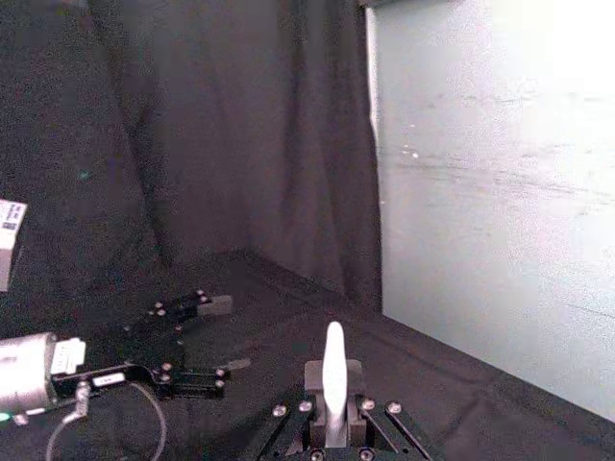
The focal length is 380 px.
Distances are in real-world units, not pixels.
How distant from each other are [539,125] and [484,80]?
0.121m

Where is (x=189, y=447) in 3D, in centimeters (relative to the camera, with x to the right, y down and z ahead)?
(-11.5, 21.3, 36.9)

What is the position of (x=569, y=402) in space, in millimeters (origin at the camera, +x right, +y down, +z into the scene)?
(258, 170, 369)

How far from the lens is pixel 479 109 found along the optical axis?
0.664m

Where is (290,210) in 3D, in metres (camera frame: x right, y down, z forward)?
(-0.037, -0.046, 0.870)

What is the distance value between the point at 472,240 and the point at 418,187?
0.155 m

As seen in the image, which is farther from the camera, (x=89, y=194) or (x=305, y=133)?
(x=305, y=133)

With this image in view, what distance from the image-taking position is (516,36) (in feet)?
1.940

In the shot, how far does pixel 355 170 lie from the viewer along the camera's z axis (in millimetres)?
848

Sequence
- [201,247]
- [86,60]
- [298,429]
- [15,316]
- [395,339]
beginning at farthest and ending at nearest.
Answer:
1. [201,247]
2. [15,316]
3. [86,60]
4. [395,339]
5. [298,429]

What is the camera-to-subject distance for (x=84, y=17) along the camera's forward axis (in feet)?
1.930

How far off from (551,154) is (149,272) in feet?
2.498

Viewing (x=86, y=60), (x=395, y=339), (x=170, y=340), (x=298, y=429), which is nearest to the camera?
(x=298, y=429)

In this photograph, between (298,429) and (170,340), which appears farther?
(170,340)

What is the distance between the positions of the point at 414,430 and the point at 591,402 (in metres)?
0.745

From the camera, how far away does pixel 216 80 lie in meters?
0.726

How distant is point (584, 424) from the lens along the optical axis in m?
0.347

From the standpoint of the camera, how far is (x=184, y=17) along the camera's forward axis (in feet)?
2.192

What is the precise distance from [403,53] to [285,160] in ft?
1.055

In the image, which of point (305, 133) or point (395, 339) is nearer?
point (395, 339)

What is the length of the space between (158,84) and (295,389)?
1.873 feet

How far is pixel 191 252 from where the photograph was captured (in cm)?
81.3

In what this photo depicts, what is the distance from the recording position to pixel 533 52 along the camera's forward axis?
1.901ft
